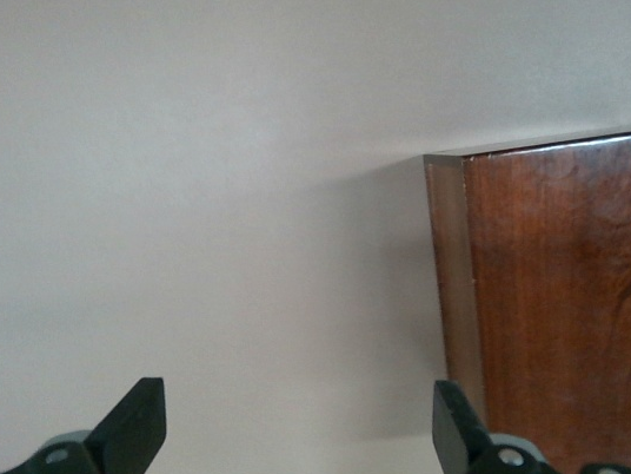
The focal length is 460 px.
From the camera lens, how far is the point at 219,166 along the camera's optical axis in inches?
24.60

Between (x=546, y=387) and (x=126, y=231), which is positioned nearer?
(x=546, y=387)

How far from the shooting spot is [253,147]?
2.024ft

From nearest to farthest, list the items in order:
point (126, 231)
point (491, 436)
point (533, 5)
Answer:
point (491, 436) → point (533, 5) → point (126, 231)

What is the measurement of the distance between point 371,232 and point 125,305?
37.3cm

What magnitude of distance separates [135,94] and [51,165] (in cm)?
15.9

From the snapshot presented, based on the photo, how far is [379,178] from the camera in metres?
0.612

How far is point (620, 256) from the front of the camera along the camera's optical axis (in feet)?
1.311

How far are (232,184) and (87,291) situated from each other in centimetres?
27.0

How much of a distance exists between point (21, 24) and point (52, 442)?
67.7 cm

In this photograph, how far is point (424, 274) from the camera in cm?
63.1

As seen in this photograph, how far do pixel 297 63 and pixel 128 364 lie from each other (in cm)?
49.9

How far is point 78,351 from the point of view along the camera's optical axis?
691 millimetres

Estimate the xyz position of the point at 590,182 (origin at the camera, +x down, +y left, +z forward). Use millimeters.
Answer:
(-48, -241, 390)

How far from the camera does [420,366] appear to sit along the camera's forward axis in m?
0.656

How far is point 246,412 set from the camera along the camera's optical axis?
27.15 inches

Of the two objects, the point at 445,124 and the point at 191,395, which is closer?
the point at 445,124

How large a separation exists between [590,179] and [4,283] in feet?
2.514

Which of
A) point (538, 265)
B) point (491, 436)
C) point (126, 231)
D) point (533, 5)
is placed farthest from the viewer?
point (126, 231)

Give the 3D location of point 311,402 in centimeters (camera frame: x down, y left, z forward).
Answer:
(24.5, 0.6, 67.9)

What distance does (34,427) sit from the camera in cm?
72.0

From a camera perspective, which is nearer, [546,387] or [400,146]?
[546,387]

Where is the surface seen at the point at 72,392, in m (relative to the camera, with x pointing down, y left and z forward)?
(0.236, 0.371, 0.704)
